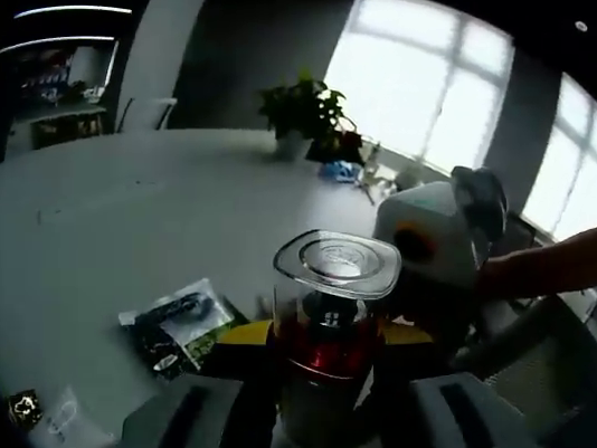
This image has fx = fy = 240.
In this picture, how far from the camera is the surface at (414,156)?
Approximately 193.5 cm

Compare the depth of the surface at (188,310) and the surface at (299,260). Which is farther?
The surface at (188,310)

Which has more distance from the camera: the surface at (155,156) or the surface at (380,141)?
The surface at (380,141)

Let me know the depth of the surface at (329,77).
Approximately 201.8 cm

